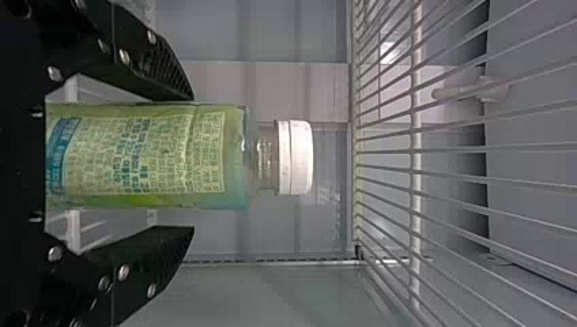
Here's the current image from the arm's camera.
please estimate depth for point (497, 59)
[a] 197 mm [b] 397 mm
Answer:
b
Estimate the distance between the camera and point (413, 18).
[a] 144 mm [b] 249 mm [c] 433 mm [d] 751 mm
Answer:
b
Can you tell how far point (86, 260) is from the camera?
[a] 98 mm [b] 63 mm [c] 153 mm [d] 238 mm
Answer:
a
How far does point (466, 105) lie from the point of view of this shot?
[a] 256 mm [b] 154 mm [c] 426 mm
Answer:
c
What is the direct line distance between point (466, 105) and point (497, 59)?
[a] 69 mm [b] 46 mm [c] 161 mm [d] 106 mm
Answer:
a
Which object, point (109, 111) or point (17, 232), has more distance to the camera?
[a] point (109, 111) [b] point (17, 232)
Answer:
a
How far is point (86, 260) located from point (109, 111)?
[a] 140 mm [b] 79 mm
Answer:
b
